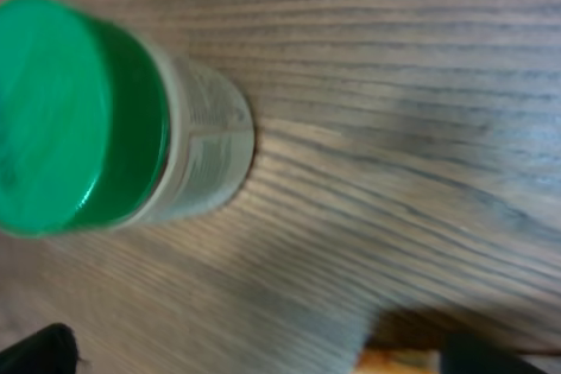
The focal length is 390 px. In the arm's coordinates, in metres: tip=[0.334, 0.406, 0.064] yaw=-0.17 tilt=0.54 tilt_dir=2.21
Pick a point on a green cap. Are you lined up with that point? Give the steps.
Green cap: at (63, 118)
Going straight down, the gripper lands at: (329, 278)
Offset right in the picture ≈ -0.049 m
Offset up in the picture ≈ 0.056 m
Picture right, in the arm's axes = (cos(yaw), sin(yaw)) = (cos(-0.17), sin(-0.17)) = (0.986, -0.169)
Picture up, in the arm's axes = (-sin(yaw), cos(yaw)) = (0.169, 0.986)
Move = offset right × picture right + offset up × picture up = -0.049 × (0.986, -0.169) + 0.056 × (0.169, 0.986) = (-0.039, 0.063) m
New position = tip + move = (0.334, 0.406) + (-0.039, 0.063) = (0.295, 0.469) m
Distance to move = √((-0.039)² + 0.063²) = 0.074 m
Lined up (within 0.02 m)? 0.074 ≥ 0.02, so no
